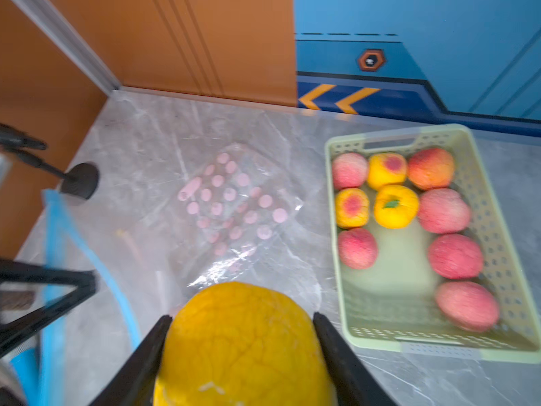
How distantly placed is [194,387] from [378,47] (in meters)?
0.488

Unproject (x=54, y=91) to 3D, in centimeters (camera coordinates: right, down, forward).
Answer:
(-58.8, -28.2, 54.7)

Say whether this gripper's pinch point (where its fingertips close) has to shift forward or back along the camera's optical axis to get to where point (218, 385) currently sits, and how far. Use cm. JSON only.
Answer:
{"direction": "back", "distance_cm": 3.6}

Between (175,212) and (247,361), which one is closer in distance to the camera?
(247,361)

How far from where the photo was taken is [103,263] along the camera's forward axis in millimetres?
479

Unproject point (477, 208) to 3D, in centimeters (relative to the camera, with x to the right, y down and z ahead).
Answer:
(29.6, 0.7, 36.7)

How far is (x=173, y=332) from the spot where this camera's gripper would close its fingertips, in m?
0.032

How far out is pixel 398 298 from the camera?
39.0 centimetres

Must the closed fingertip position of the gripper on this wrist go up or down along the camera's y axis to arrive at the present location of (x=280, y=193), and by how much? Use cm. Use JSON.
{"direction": "up", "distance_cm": 6.7}

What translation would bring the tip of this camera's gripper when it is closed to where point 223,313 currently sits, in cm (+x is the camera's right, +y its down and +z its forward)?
(-0.4, -1.6, -2.3)

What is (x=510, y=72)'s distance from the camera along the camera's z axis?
388mm

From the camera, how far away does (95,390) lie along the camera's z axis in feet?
1.309

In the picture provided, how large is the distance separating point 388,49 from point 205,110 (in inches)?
16.20

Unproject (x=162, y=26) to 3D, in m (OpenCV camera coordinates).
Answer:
(-0.234, -0.356, 0.461)

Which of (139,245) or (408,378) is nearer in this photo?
(408,378)

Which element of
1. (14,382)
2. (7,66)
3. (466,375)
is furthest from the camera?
(7,66)

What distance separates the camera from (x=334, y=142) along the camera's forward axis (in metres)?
0.409

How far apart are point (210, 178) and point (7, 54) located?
0.537m

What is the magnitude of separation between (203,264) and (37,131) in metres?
0.568

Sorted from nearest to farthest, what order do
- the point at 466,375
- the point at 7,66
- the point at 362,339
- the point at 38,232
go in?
the point at 362,339, the point at 466,375, the point at 7,66, the point at 38,232

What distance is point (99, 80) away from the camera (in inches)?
25.51

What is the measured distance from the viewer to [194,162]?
1.751 ft

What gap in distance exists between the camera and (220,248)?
44.8 cm

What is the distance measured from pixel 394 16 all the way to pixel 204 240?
47.2 cm

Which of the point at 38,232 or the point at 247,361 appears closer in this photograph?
the point at 247,361

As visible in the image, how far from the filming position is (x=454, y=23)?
0.347m

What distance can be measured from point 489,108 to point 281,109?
37.7 cm
